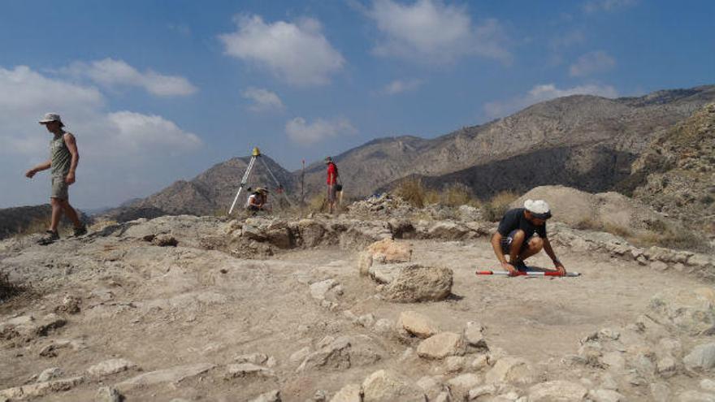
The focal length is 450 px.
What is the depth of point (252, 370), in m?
3.09
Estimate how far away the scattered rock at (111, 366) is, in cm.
328.5
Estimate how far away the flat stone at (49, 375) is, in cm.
318.9
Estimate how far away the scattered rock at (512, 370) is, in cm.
269.9
